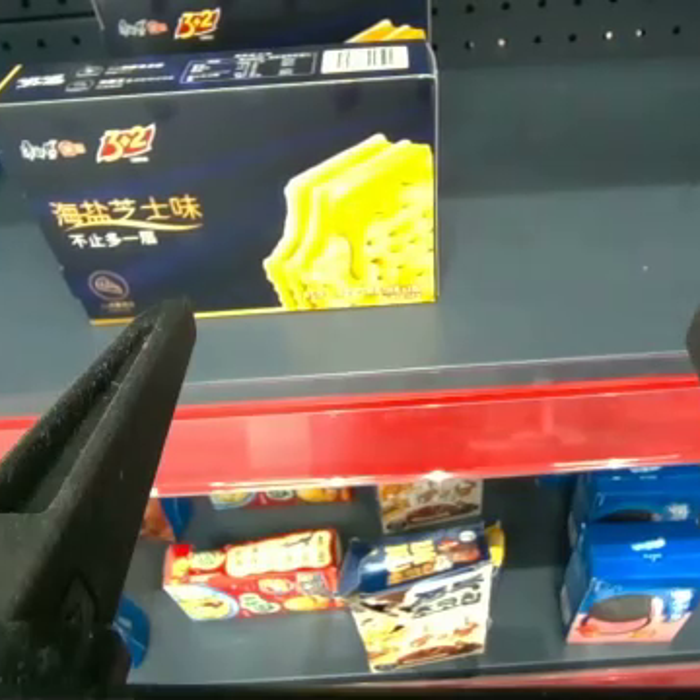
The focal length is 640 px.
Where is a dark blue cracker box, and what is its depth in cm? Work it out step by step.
Position in the image: (236, 185)
Endpoints: (25, 196), (433, 171)
Size in the image = √((433 - 25)² + (196 - 171)²) = 409 px
Actual size ≈ 15.7 cm
Distance from the camera = focal length · actual size / size in the image = 640 · 15.7 / 409 = 24.6 cm
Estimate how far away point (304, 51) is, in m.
0.24
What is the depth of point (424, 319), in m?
0.28
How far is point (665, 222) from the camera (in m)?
0.32
